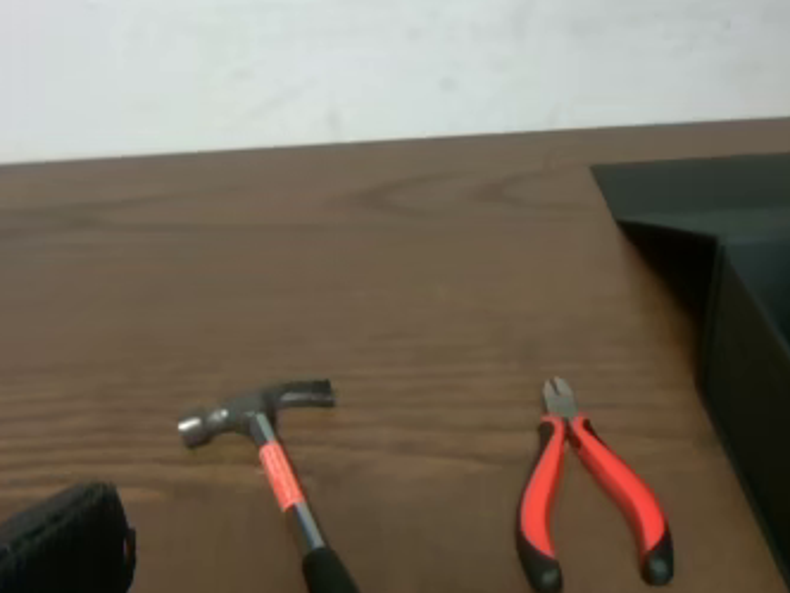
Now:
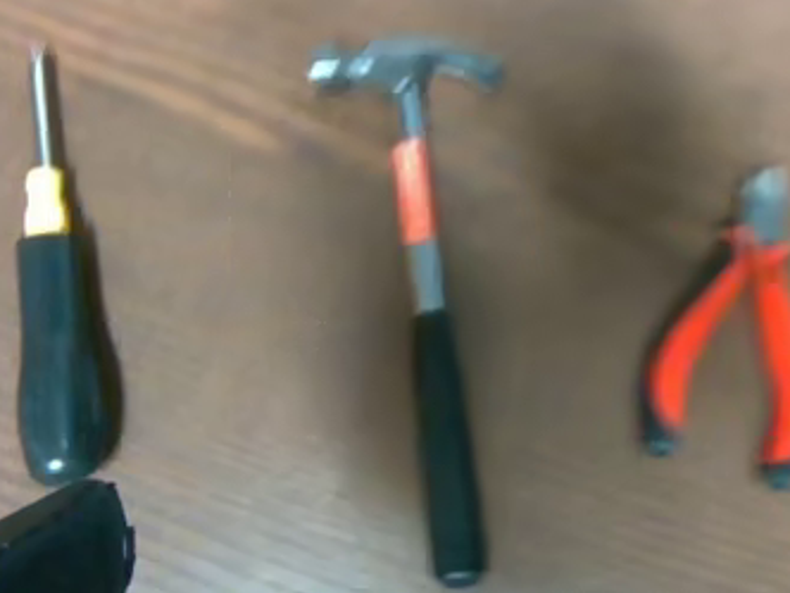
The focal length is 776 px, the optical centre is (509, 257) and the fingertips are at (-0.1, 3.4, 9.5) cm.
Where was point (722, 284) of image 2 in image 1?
[550, 450]
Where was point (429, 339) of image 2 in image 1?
[319, 569]
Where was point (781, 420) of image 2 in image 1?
[639, 521]
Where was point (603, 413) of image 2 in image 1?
[496, 591]
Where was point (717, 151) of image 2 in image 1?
[513, 386]
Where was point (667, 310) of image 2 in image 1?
[522, 487]
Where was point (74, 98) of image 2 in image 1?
out of view
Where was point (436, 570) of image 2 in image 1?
out of view
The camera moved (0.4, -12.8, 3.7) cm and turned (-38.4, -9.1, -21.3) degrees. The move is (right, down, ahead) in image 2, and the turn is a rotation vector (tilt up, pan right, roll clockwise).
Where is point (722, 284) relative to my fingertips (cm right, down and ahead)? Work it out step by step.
In image 1: (550, 450)
Lens distortion: small
Without the rotation = (550, 450) rotated by (38.4, 9.1, 21.3) degrees = (709, -57)
Disparity in y = -57 - 284 = -341 px
Pixels from centre = -57 - 257 = -314 px
Depth = (focal length * move down - pixels from centre * move ahead) / disparity = (776 * (-12.8) - (-314) * 3.7) / (-341) = (-9932.8 - (-1161.8)) / (-341) = -8771 / (-341) = 25.7 cm
Right of the camera = (x - centre x) * depth / focal length = (722 - 509) * 25.7 / 776 = 7.1 cm
Down from the camera = (y - centre y) * depth / focal length = (284 - 257) * 25.7 / 776 = 0.9 cm
Offset = (right, down, depth) - fingertips = (7.1, 0.9, 25.7) - (-0.1, 3.4, 9.5) = (7.2, -2.5, 16.2) cm
Between the fingers? no
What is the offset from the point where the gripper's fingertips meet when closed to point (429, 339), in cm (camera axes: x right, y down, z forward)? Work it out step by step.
In image 1: (319, 569)
Lens distortion: small
Without the rotation = (319, 569) rotated by (38.4, 9.1, 21.3) degrees = (450, -28)
Disparity in y = -28 - 339 = -367 px
Pixels from centre = -28 - 257 = -285 px
Depth = (focal length * move down - pixels from centre * move ahead) / disparity = (776 * (-12.8) - (-285) * 3.7) / (-367) = (-9932.8 - (-1054.5)) / (-367) = -8878.3 / (-367) = 24.2 cm
Right of the camera = (x - centre x) * depth / focal length = (429 - 509) * 24.2 / 776 = -2.5 cm
Down from the camera = (y - centre y) * depth / focal length = (339 - 257) * 24.2 / 776 = 2.6 cm
Offset = (right, down, depth) - fingertips = (-2.5, 2.6, 24.2) - (-0.1, 3.4, 9.5) = (-2.4, -0.8, 14.7) cm
Between the fingers? no
